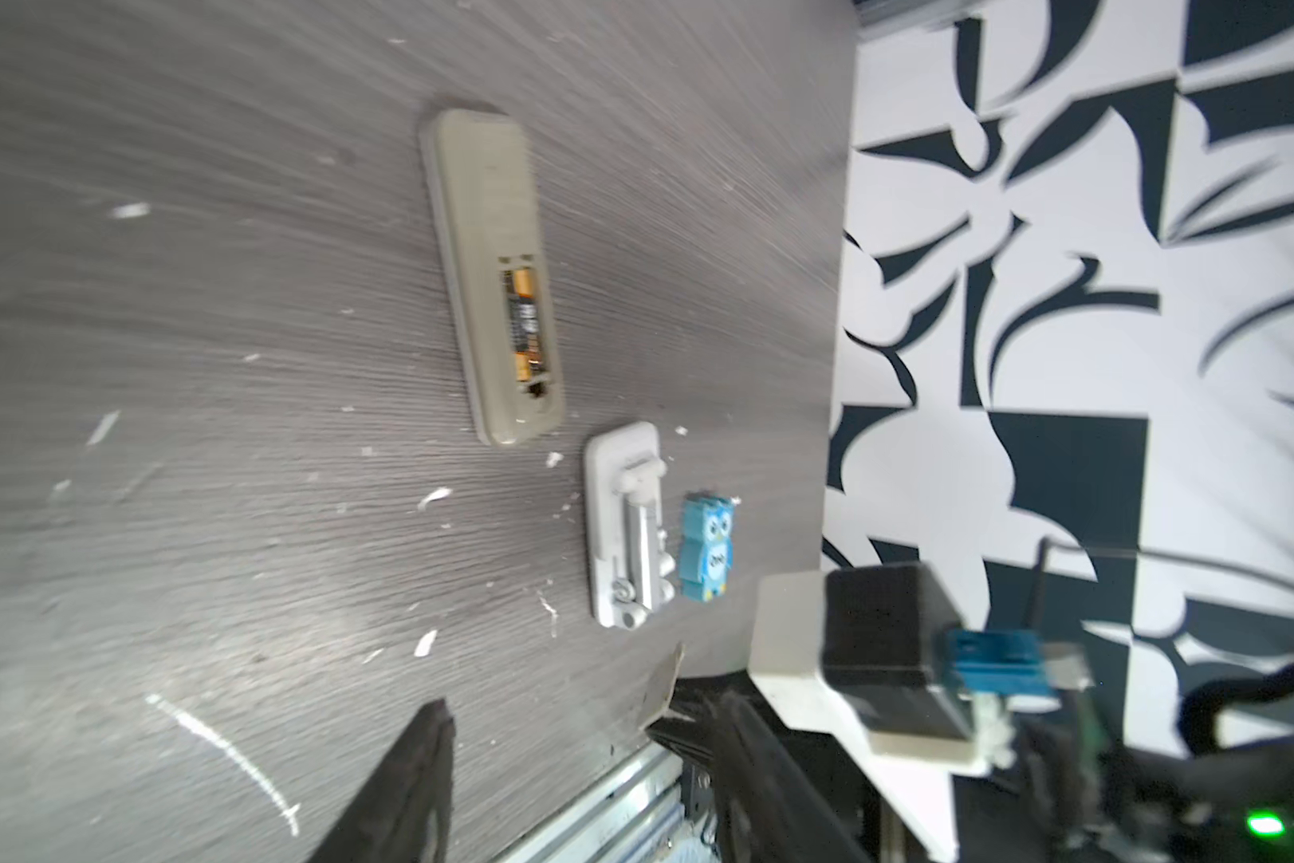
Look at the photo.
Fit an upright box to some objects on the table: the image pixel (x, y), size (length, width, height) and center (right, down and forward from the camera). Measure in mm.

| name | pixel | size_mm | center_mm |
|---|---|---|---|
| beige remote control | [482, 187] | [127, 44, 21] | [-68, -61, 232] |

